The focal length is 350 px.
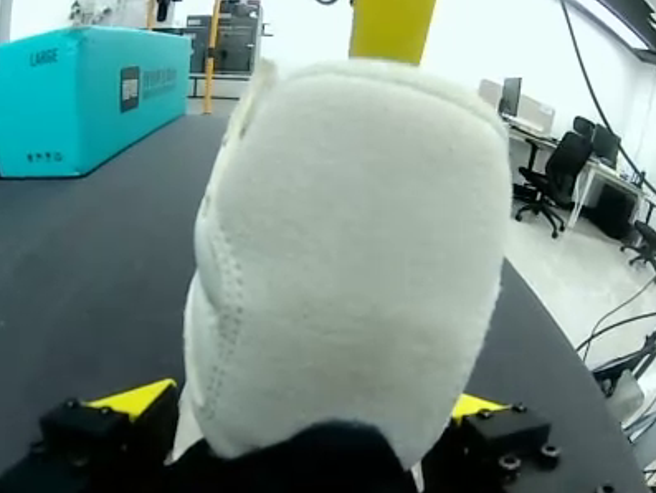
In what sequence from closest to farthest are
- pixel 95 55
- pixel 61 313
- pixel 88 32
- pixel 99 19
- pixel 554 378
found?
pixel 61 313 < pixel 554 378 < pixel 88 32 < pixel 95 55 < pixel 99 19

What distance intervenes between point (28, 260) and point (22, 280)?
2.3cm

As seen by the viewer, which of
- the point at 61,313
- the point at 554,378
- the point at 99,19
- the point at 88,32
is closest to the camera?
the point at 61,313

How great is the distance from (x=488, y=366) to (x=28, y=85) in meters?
0.442

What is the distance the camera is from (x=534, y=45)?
9.009ft

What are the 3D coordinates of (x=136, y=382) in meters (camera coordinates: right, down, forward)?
(-0.077, 0.055, 0.118)

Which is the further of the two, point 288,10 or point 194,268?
point 288,10

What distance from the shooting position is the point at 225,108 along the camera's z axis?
2.837 meters

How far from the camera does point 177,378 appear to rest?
0.126 m

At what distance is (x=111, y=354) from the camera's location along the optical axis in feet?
0.413

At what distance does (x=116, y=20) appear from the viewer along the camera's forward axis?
2.212 m

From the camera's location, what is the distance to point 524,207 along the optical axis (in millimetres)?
2819

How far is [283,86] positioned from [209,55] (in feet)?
8.125

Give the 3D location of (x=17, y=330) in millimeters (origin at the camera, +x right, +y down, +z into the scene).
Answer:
(-153, 40, 118)

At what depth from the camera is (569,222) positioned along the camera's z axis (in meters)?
3.010

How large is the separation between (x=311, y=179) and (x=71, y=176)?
1.147ft

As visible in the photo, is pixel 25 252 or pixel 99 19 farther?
pixel 99 19

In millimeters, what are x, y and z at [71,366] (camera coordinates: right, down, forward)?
(-110, 51, 114)

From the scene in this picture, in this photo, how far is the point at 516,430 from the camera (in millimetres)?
64

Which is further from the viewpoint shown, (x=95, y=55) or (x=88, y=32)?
(x=95, y=55)

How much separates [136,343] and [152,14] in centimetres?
269.8

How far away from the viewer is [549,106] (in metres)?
3.030

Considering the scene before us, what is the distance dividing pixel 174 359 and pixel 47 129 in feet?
0.962
